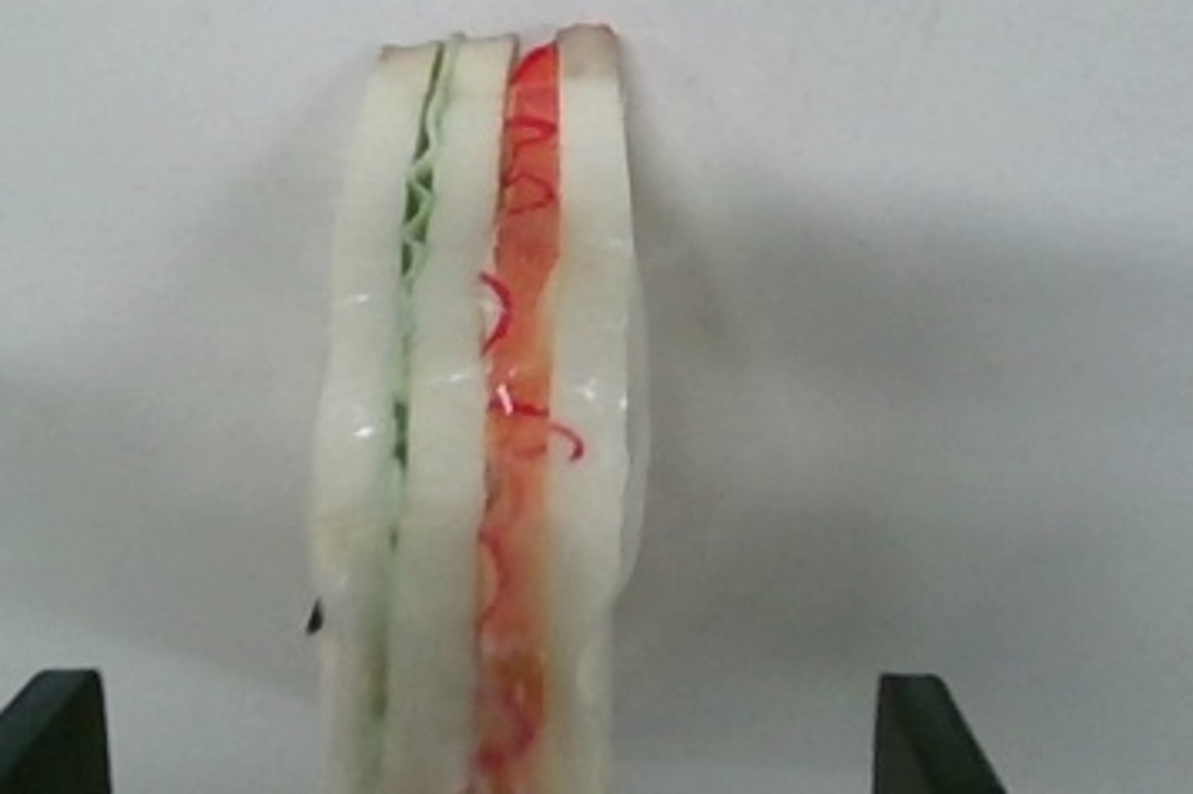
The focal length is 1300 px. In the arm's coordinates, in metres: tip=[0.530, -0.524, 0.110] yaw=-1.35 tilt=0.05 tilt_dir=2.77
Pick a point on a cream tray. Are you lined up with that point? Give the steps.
Cream tray: at (1063, 326)
Where the gripper would land: (517, 608)
Error right in the picture ≈ 0.105 m
Error up in the picture ≈ 0.020 m
Picture right, in the arm's axes = (cos(yaw), sin(yaw)) = (cos(-1.35), sin(-1.35)) = (0.219, -0.976)
Picture up, in the arm's axes = (-sin(yaw), cos(yaw)) = (0.976, 0.219)
Move = error right × picture right + error up × picture up = 0.105 × (0.219, -0.976) + 0.020 × (0.976, 0.219) = (0.043, -0.098) m
New position = tip + move = (0.530, -0.524) + (0.043, -0.098) = (0.573, -0.622) m
Distance to move = √(0.043² + (-0.098)²) = 0.107 m
Lined up (within 0.02 m)? 0.107 ≥ 0.02, so no
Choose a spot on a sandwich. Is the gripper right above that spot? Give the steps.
Sandwich: at (480, 464)
Where the gripper would land: (517, 608)
Error right in the picture ≈ -0.005 m
Error up in the picture ≈ 0.020 m
Picture right, in the arm's axes = (cos(yaw), sin(yaw)) = (cos(-1.35), sin(-1.35)) = (0.219, -0.976)
Picture up, in the arm's axes = (-sin(yaw), cos(yaw)) = (0.976, 0.219)
Move = error right × picture right + error up × picture up = -0.005 × (0.219, -0.976) + 0.020 × (0.976, 0.219) = (0.018, 0.009) m
New position = tip + move = (0.530, -0.524) + (0.018, 0.009) = (0.548, -0.515) m
Distance to move = √(0.018² + 0.009²) = 0.02012 m
Lined up (within 0.02 m)? 0.02012 ≥ 0.02, so no
